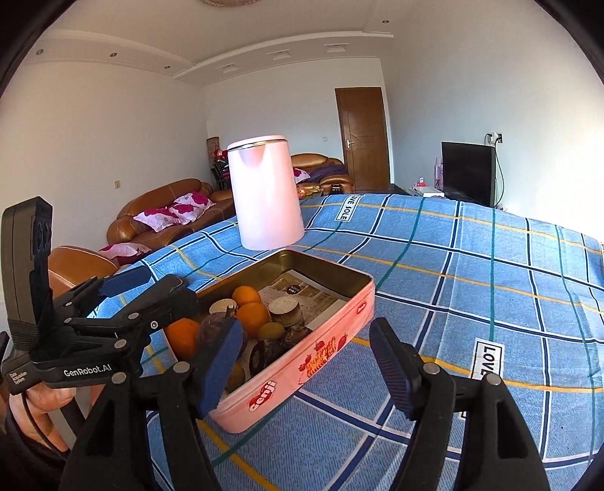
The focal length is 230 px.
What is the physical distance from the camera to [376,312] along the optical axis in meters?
0.249

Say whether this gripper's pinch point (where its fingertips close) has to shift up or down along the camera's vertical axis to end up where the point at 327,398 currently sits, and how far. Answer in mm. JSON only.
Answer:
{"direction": "down", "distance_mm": 75}

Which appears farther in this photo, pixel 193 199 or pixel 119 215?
pixel 193 199

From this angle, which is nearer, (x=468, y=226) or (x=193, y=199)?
(x=468, y=226)

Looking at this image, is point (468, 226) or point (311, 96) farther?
point (311, 96)

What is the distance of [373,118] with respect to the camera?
362.5cm

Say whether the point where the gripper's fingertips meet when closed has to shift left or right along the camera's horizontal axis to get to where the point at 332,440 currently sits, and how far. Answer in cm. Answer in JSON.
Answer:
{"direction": "right", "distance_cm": 1.9}

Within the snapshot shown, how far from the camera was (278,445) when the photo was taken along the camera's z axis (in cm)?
12.9

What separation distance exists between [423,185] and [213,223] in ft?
7.681

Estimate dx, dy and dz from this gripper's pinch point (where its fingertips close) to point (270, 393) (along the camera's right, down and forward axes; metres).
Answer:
(-0.027, 0.063, 0.023)

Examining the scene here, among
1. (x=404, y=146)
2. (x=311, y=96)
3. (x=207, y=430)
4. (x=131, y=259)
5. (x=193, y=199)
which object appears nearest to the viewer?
(x=207, y=430)

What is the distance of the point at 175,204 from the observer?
2449mm

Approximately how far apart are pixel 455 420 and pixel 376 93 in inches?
187.22

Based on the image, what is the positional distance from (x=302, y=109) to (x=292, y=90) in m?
0.458

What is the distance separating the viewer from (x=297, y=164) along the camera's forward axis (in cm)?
362.5

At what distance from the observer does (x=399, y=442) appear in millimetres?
115

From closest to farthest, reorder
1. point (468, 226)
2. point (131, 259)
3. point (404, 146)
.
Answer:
point (468, 226) → point (131, 259) → point (404, 146)

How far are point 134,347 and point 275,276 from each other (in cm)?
25.2

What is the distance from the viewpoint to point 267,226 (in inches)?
16.99

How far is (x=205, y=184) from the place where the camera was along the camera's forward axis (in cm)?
349.1

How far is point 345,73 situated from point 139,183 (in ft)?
12.836

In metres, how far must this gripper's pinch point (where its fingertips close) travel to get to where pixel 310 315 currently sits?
0.134

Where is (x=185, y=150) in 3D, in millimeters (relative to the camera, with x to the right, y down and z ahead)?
(-2014, -1855, 3223)

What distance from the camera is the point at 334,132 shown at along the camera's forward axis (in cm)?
379.5

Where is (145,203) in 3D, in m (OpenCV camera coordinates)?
(-1.847, -0.664, 2.177)

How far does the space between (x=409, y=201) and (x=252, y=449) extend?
474 millimetres

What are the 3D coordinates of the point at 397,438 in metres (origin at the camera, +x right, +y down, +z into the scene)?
(0.066, 0.126, 0.118)
